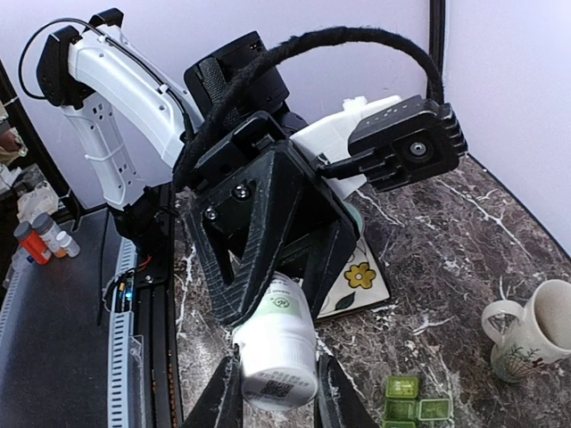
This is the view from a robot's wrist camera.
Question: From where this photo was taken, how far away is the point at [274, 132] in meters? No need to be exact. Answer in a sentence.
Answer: Along the camera's viewing axis, the point at [274, 132] is 0.16 m out.

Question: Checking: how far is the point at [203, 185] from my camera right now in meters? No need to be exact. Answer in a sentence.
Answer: The photo places the point at [203, 185] at a depth of 0.17 m.

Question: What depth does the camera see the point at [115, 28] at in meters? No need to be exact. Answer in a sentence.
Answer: From the viewpoint of this photo, the point at [115, 28] is 0.27 m away.

